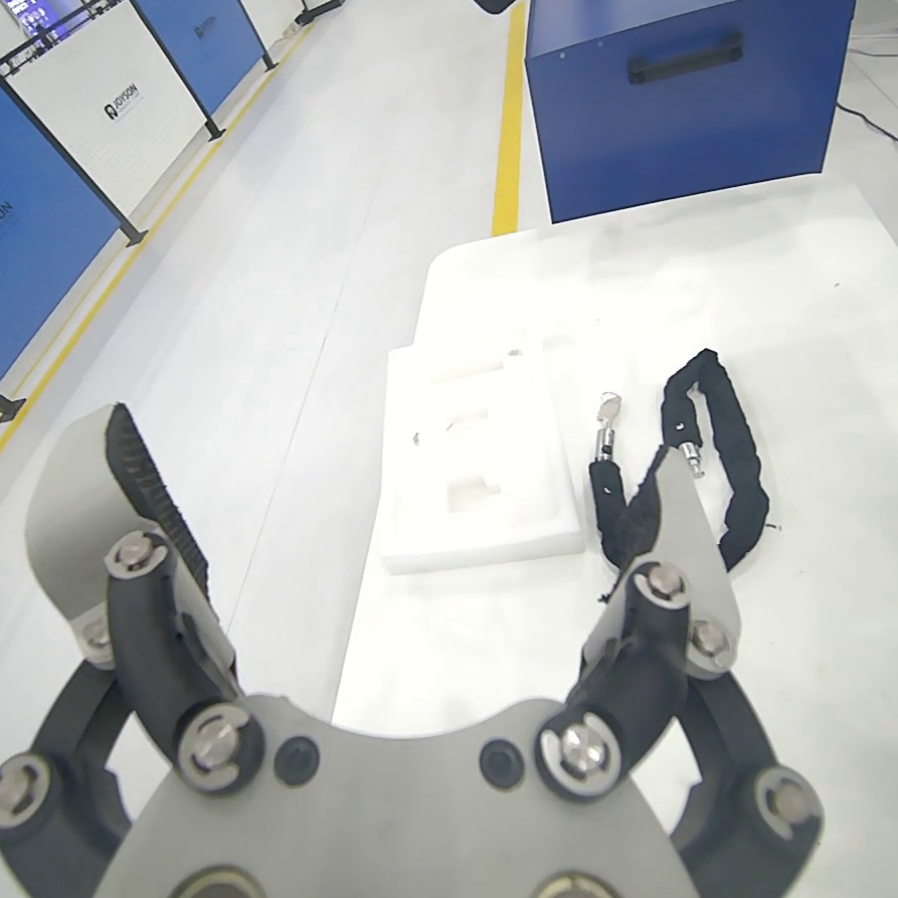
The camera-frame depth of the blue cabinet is 65 centimeters.
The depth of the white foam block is 53 centimeters.
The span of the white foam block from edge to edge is 20 centimeters.
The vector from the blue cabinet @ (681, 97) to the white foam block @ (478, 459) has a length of 60 centimeters.
